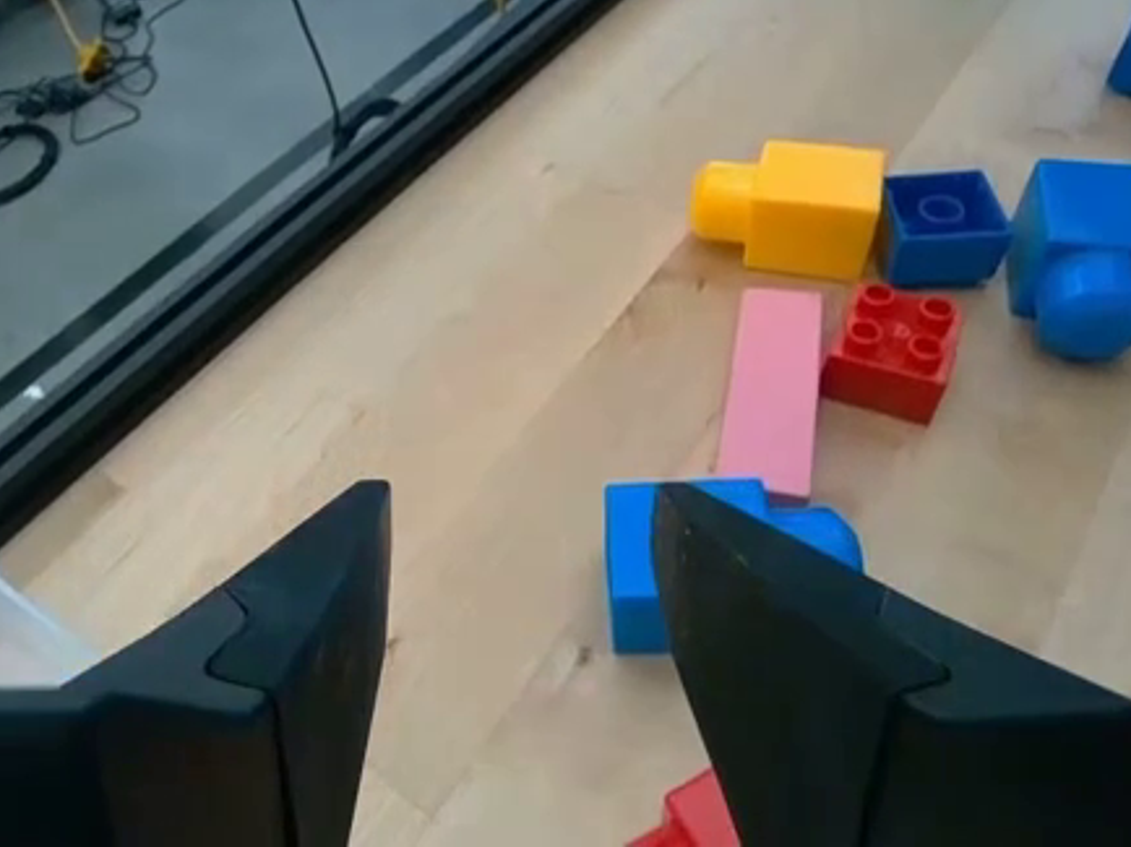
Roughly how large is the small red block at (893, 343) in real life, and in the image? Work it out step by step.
True span ≈ 3.7 cm
Edges: (875, 411), (908, 293)
Apparent span = √((908 − 875)² + (411 − 293)²) = 123 px
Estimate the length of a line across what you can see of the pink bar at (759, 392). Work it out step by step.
True span ≈ 2.4 cm
Edges: (728, 389), (816, 399)
Apparent span = √((816 − 728)² + (399 − 389)²) = 89 px
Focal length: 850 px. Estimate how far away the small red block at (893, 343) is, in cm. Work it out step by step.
Distance from the camera = focal length × true span ÷ apparent span = 850 × 3.7 ÷ 123 = 25.6 cm
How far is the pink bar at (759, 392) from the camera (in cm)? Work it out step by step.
Distance from the camera = focal length × true span ÷ apparent span = 850 × 2.4 ÷ 89 = 22.9 cm
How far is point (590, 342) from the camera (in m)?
0.281
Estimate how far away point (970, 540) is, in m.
0.217
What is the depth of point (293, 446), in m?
0.272
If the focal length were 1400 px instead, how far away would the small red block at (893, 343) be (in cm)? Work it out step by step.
Distance from the camera = focal length × true span ÷ apparent span = 1400 × 3.7 ÷ 123 = 42.1 cm
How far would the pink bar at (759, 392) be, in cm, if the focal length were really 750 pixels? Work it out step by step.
Distance from the camera = focal length × true span ÷ apparent span = 750 × 2.4 ÷ 89 = 20.2 cm
